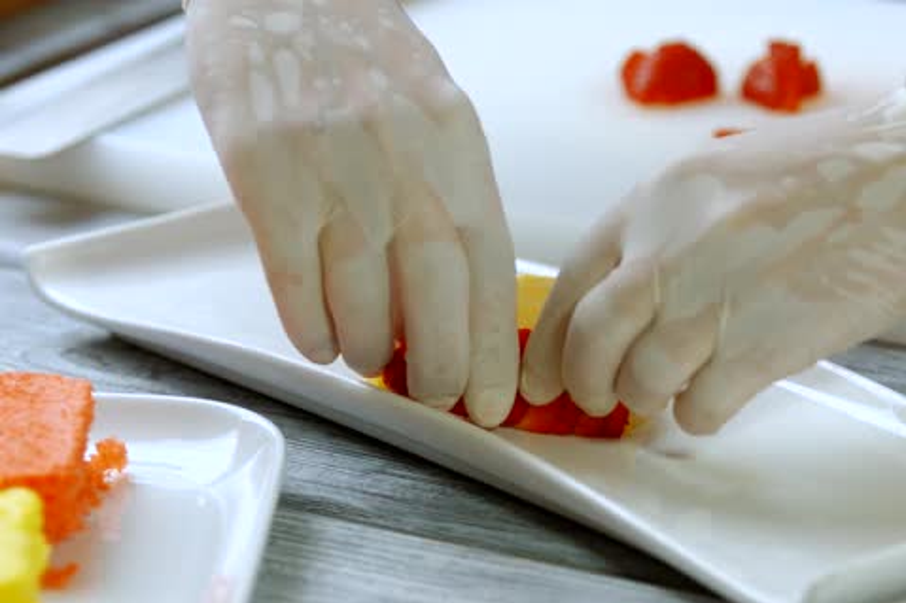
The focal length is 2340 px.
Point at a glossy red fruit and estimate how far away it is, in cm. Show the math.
Position in the image: (668, 74)
Edge pixels: (621, 74), (715, 76)
Apparent size = √((715 − 621)² + (76 − 74)²) = 94 px
Physical size ≈ 3.8 cm
Depth = focal length × physical size ÷ apparent size = 2340 × 3.8 ÷ 94 = 94.6 cm
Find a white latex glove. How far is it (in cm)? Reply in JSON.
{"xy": [761, 261], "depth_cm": 63.9}
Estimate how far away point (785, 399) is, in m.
0.687
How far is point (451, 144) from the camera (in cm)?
65.7
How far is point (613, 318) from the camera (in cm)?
64.5
